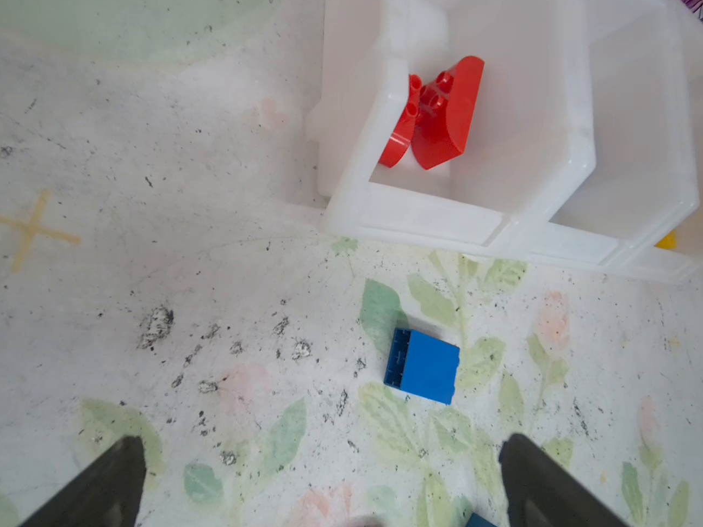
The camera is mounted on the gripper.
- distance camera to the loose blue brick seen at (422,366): 19.9 cm
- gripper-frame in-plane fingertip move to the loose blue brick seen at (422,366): right by 5.2 cm, down by 5.4 cm
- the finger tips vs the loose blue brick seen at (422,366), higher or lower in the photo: lower
